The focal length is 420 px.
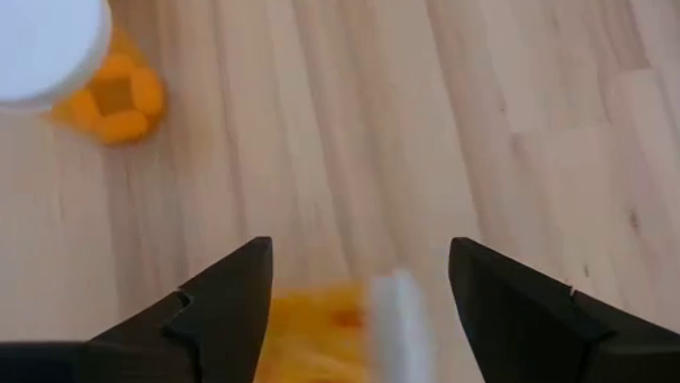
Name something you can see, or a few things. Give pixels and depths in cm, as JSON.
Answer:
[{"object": "orange medicine bottle", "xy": [309, 334], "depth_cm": 16.3}]

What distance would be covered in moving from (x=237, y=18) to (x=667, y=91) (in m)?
0.189

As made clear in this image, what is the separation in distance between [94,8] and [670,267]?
0.226 m

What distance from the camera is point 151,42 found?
17.2 centimetres

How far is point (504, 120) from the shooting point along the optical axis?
0.587 ft

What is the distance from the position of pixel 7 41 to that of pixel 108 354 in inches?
4.09

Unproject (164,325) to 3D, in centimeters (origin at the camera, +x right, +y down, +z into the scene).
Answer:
(-2.6, 2.0, 6.1)

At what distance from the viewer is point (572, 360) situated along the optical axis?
0.064 meters

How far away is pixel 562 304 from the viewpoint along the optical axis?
0.232 feet

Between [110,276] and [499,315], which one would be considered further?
[110,276]

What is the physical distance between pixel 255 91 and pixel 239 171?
3.4 centimetres

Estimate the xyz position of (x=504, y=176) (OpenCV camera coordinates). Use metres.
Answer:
(0.068, -0.006, 0.176)

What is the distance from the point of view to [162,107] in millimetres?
164

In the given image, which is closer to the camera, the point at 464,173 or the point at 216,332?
the point at 216,332

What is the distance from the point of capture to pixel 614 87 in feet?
0.605

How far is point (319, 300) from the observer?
16.5cm

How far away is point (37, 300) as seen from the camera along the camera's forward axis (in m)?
0.158

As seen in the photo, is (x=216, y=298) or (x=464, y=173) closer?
(x=216, y=298)
